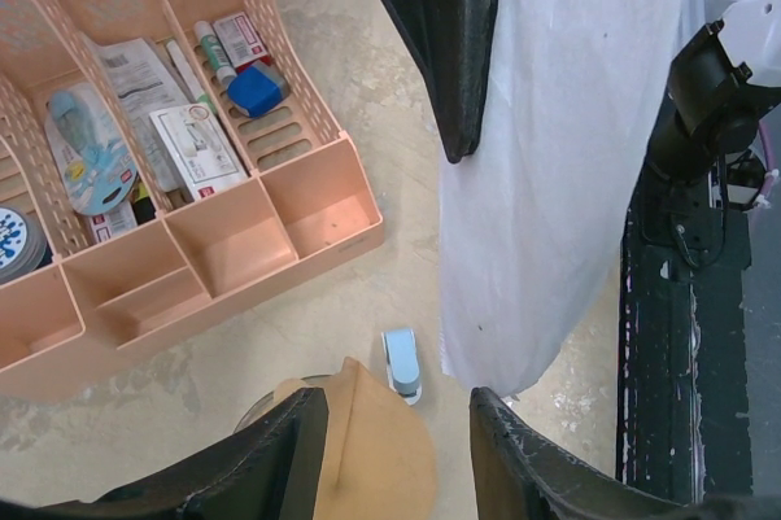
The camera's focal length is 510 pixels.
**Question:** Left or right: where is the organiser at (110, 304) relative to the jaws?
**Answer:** left

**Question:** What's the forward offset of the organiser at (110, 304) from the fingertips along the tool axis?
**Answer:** 0.19 meters

